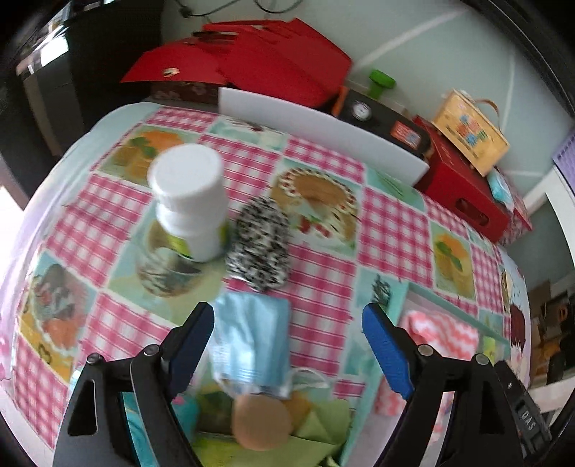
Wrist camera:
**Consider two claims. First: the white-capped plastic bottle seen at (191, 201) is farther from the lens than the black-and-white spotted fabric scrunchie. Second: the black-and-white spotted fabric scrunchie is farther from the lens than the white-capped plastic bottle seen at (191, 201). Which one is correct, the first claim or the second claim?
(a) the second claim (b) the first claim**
a

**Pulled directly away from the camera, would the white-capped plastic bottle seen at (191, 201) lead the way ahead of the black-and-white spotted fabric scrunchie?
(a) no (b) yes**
a

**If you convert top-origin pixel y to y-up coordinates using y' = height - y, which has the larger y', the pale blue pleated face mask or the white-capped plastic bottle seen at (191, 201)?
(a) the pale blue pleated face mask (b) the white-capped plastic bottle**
b

